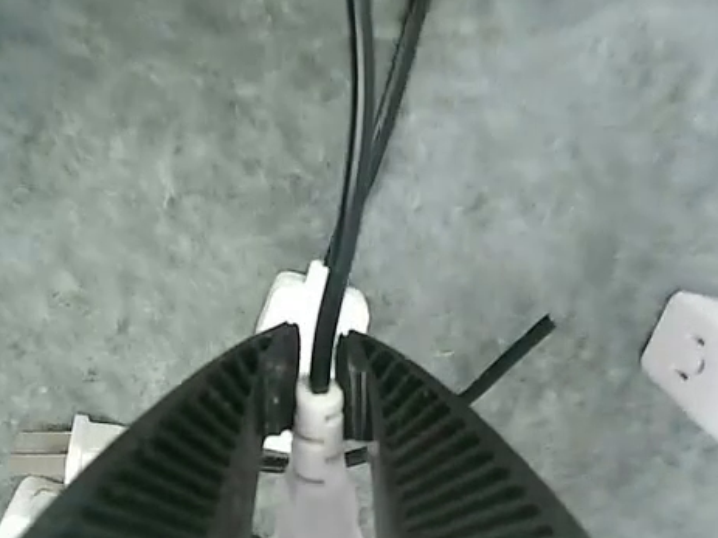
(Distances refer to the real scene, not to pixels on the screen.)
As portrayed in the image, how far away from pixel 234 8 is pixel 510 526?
143mm

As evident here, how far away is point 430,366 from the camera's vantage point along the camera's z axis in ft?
0.737

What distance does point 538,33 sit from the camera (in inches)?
7.48

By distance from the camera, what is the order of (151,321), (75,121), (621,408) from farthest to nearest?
(621,408)
(151,321)
(75,121)

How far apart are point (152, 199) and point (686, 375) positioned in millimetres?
166

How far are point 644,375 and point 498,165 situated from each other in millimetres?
93

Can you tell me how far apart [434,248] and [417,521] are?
0.127 metres

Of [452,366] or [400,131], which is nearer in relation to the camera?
[400,131]

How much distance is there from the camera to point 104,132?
0.185 metres

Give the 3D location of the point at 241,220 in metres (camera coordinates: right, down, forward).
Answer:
(-0.034, -0.014, 0.199)

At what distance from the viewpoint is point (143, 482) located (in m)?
0.090

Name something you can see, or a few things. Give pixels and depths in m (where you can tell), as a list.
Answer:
- cord (363, 81)
- white plug (317, 486): 0.130 m
- loose plug (58, 450): 0.213 m

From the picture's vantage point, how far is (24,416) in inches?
8.40

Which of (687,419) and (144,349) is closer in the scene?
(144,349)

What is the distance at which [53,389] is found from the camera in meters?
0.211

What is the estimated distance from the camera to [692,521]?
0.264 m

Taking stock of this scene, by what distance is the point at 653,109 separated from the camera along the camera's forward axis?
20.3 centimetres

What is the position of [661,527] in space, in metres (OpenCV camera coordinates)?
(0.112, 0.096, 0.263)
